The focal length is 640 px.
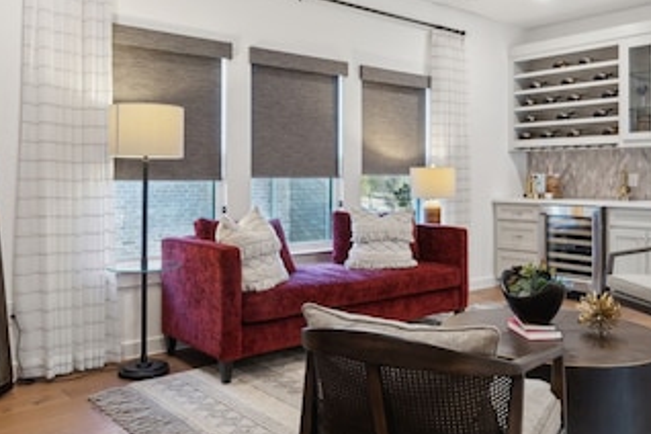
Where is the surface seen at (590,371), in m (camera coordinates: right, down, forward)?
(1.02, 0.59, 2.48)

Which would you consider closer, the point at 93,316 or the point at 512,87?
the point at 93,316

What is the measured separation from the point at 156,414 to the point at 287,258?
4.76 feet

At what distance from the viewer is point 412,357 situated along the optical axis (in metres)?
1.55

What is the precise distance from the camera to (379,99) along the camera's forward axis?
17.8ft

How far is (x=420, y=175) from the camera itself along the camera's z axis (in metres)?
5.27

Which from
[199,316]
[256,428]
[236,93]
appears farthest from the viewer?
[236,93]

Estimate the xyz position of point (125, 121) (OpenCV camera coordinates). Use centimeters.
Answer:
(-108, -52, 350)

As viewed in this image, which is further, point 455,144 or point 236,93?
point 455,144

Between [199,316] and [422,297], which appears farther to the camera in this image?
[422,297]

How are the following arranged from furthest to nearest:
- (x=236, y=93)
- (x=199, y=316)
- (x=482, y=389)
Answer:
(x=236, y=93), (x=199, y=316), (x=482, y=389)

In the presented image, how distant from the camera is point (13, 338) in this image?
11.9 ft

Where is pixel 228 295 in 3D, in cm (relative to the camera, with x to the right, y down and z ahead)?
(-51, 41, 348)

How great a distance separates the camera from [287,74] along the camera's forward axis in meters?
4.77

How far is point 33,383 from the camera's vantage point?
3.61 meters

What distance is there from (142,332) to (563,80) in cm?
463

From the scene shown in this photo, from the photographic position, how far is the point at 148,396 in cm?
339

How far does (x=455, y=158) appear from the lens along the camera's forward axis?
5827 mm

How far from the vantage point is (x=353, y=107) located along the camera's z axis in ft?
17.0

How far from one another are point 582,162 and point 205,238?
418cm

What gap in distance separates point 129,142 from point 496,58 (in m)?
4.22

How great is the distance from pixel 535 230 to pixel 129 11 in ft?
13.2

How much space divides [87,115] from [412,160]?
2924 mm
